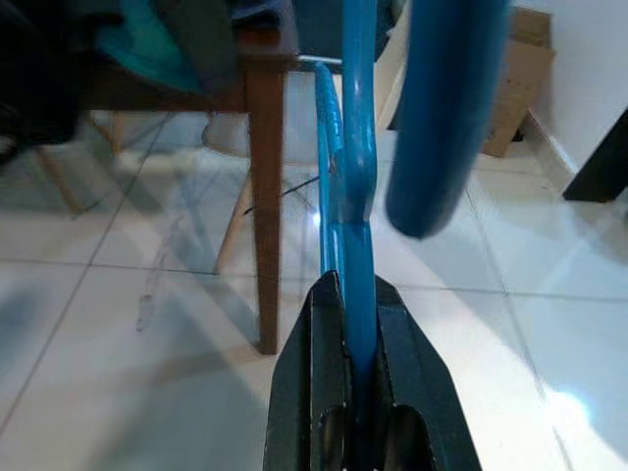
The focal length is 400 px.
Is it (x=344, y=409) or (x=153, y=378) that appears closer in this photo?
(x=344, y=409)

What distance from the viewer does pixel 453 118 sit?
0.06 meters

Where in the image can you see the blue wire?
(354, 148)

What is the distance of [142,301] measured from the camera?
1.01 metres

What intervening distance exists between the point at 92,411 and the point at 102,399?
26mm

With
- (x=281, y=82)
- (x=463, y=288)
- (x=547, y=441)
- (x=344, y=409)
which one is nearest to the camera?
(x=344, y=409)

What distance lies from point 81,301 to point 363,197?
112.9cm

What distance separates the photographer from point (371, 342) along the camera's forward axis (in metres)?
0.07

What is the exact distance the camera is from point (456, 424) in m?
0.06

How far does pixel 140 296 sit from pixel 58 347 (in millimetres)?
206

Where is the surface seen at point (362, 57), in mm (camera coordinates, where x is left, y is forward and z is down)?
(-10, 81, -36)

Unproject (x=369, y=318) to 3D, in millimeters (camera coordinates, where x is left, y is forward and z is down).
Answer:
(-11, 76, 16)

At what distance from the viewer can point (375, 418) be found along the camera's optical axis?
0.233ft

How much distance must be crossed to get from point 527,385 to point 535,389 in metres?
0.02

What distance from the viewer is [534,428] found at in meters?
0.80

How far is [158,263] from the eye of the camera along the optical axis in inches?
43.57

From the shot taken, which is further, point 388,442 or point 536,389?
point 536,389

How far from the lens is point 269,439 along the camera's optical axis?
0.204ft
